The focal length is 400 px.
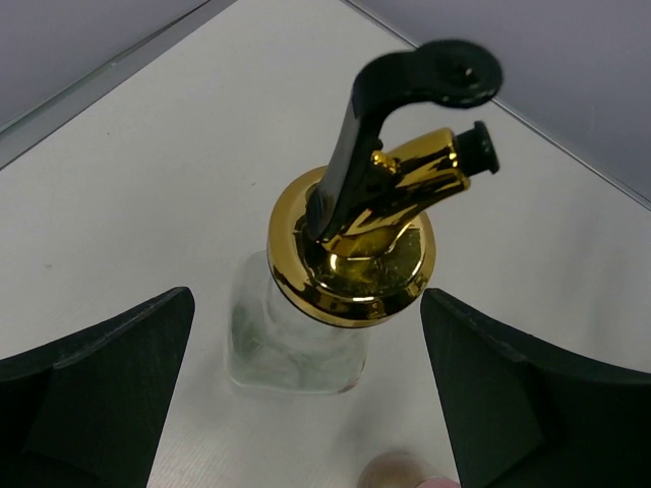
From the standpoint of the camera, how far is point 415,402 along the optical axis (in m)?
0.326

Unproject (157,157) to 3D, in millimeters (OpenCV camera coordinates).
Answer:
(-149, -85, 359)

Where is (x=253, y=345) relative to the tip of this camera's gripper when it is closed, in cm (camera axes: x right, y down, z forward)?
(-4.8, 5.8, 16.4)

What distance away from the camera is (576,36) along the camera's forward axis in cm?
43.4

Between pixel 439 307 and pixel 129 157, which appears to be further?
pixel 129 157

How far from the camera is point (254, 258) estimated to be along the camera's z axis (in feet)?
1.125

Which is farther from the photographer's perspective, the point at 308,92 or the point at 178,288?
the point at 308,92

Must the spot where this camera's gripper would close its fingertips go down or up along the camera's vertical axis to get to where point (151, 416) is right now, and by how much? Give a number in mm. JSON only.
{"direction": "down", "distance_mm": 32}

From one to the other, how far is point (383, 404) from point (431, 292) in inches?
8.30

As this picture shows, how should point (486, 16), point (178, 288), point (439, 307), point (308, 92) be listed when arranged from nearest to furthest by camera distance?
point (439, 307), point (178, 288), point (308, 92), point (486, 16)

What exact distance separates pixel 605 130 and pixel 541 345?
1.760 ft

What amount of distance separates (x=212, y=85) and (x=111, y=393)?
37.0cm

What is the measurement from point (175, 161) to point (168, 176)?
0.017m

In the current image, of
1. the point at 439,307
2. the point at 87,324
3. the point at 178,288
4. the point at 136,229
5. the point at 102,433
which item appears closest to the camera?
the point at 102,433

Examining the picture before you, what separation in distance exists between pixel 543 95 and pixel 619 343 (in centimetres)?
31.2

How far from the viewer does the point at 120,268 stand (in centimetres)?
31.7

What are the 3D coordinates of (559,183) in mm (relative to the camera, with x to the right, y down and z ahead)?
(269, -76, 444)

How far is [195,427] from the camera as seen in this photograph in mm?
288

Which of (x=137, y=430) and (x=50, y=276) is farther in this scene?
(x=50, y=276)

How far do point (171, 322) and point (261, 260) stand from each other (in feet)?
0.696

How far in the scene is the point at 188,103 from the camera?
38.6 cm

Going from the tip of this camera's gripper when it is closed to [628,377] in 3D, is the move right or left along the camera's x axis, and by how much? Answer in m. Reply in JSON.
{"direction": "right", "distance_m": 0.055}

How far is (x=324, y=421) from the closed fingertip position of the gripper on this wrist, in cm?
19.5

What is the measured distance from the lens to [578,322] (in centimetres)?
38.3

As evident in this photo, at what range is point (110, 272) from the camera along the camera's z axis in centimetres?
31.5

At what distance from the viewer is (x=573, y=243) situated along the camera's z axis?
417 millimetres

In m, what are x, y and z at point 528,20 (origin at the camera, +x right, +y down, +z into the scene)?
(0.236, -0.262, 0.448)
